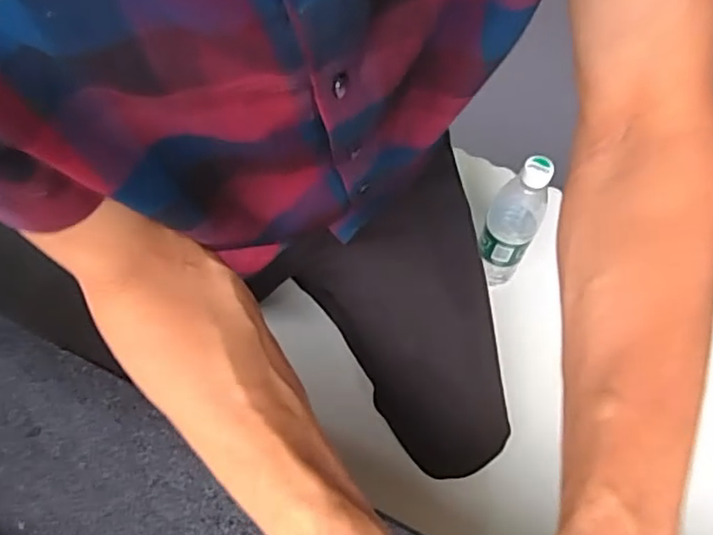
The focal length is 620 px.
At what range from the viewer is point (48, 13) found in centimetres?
23.4

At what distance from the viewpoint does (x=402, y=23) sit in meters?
0.29

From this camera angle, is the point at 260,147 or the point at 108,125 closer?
the point at 108,125

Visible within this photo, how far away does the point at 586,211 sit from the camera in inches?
12.77

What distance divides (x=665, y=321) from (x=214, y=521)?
0.32 m

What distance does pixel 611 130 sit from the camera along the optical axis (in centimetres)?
32.6

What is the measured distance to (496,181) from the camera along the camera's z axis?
1.00 m

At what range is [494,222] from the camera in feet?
2.59

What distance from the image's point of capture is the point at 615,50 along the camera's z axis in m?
0.30

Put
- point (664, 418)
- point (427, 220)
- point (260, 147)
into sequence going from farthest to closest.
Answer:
point (427, 220)
point (260, 147)
point (664, 418)

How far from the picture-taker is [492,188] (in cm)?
99.8

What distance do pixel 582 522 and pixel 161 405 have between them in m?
0.23

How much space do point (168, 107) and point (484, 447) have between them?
517 millimetres

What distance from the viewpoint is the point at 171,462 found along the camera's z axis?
44.2 centimetres

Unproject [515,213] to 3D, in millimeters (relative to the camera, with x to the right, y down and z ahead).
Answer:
(202, -69, 798)

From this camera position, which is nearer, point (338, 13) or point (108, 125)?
point (338, 13)

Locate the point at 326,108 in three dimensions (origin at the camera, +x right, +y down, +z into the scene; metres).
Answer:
(-0.015, -0.079, 0.312)

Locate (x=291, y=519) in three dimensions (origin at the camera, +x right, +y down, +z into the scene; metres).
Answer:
(-0.032, 0.124, 0.298)

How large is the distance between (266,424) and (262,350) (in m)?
0.05

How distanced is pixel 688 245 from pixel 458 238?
0.35 metres

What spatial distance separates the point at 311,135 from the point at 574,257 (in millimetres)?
153

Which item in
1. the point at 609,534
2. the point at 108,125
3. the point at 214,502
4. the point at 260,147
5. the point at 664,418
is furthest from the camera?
the point at 214,502
